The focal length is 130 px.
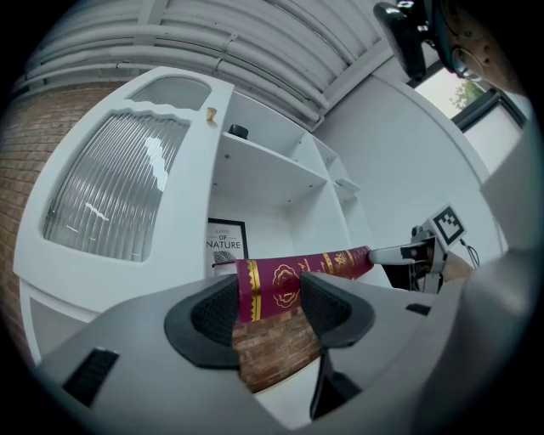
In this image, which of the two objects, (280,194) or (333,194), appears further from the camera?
(280,194)

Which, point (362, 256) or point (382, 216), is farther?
point (382, 216)

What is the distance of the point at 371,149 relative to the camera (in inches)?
32.09

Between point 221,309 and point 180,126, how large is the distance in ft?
1.913

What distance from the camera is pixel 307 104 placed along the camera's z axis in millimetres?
958

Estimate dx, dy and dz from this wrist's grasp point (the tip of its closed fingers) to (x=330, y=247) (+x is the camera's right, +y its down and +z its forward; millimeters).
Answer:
(194, 57, 306)

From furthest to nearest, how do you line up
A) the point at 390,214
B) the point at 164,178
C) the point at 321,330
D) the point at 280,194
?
the point at 390,214
the point at 280,194
the point at 164,178
the point at 321,330

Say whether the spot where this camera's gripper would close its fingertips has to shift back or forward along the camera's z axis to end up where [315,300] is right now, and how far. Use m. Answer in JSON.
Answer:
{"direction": "back", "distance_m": 0.037}

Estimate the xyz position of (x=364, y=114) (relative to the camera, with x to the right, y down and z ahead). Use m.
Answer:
(0.855, -0.945, 0.849)

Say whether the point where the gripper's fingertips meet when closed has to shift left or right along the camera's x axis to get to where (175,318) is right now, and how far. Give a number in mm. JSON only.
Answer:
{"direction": "left", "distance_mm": 48}

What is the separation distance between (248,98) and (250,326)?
2.691 ft

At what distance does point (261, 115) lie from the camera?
0.467 m

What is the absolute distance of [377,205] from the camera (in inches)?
29.69

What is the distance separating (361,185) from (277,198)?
75.9cm

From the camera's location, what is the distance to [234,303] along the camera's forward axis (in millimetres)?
79

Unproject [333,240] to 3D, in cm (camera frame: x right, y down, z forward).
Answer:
(21.1, 8.6, 41.1)

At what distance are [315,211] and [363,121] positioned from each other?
1.124m

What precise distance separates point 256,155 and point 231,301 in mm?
324

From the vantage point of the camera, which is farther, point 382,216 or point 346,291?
point 382,216

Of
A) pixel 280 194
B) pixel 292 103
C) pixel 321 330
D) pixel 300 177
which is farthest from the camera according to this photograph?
pixel 292 103

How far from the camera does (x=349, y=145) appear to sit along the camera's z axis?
95.7cm

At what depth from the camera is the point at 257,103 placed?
1.375 feet

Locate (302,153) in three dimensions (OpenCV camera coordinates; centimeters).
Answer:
(14.8, -30.7, 58.4)

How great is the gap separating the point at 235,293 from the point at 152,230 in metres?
0.255

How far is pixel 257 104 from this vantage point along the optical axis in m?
0.426

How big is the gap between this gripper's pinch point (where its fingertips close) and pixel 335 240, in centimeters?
36.3

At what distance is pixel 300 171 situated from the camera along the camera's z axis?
0.398m
